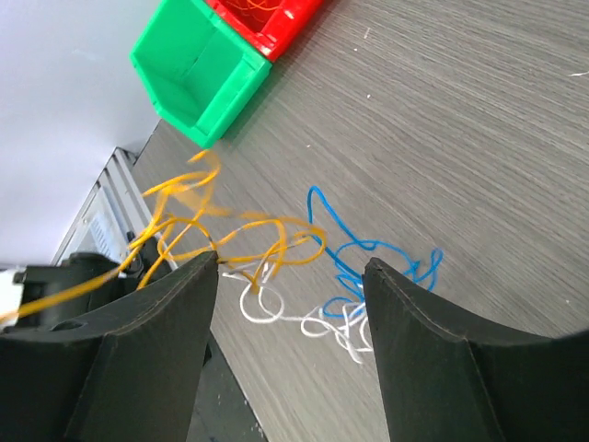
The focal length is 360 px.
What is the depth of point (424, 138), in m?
0.285
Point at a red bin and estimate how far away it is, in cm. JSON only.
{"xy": [269, 23], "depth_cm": 35.8}
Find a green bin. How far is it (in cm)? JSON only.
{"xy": [201, 73], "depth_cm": 49.2}
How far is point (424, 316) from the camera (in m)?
0.086
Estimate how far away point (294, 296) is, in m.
0.330
